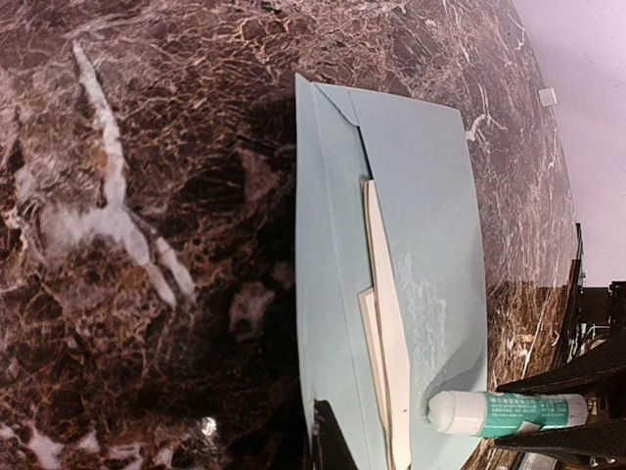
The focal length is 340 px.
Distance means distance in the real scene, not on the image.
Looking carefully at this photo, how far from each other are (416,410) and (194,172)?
0.433ft

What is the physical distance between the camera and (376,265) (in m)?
0.116

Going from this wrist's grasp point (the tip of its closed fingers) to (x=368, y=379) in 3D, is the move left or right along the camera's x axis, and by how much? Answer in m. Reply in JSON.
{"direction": "right", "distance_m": 0.020}

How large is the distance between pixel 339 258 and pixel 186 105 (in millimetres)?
65

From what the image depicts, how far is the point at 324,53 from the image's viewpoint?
110 millimetres

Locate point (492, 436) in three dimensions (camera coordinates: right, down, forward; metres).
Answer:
(0.089, 0.094, 0.122)

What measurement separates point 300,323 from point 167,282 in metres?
0.041

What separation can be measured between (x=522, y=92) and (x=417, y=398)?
0.340m

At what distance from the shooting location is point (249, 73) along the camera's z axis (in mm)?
91

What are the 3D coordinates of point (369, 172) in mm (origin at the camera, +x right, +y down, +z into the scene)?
(23, -23, 117)

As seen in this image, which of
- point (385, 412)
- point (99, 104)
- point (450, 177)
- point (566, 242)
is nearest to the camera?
point (99, 104)

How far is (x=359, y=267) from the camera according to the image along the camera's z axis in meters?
0.111

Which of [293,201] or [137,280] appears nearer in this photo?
[137,280]

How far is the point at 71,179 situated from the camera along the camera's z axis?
61 millimetres

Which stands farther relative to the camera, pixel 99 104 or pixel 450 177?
pixel 450 177

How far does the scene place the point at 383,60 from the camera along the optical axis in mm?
131

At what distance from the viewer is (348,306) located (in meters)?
0.108

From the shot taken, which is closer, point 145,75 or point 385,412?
point 145,75

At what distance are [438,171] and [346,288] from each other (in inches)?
3.16

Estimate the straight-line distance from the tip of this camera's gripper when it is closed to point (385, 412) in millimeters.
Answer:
42

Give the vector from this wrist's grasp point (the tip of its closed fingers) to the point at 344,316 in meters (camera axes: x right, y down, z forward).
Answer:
(0.010, -0.028, 0.014)

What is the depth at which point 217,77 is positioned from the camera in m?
0.084

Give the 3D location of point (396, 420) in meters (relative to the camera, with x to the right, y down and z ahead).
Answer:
(0.038, 0.076, 0.121)

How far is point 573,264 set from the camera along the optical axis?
0.452m

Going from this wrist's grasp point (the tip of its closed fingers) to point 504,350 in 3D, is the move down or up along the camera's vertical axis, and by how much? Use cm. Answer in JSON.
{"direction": "down", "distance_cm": 2.9}

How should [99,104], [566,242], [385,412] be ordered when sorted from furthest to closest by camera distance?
1. [566,242]
2. [385,412]
3. [99,104]

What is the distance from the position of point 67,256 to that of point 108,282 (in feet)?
0.037
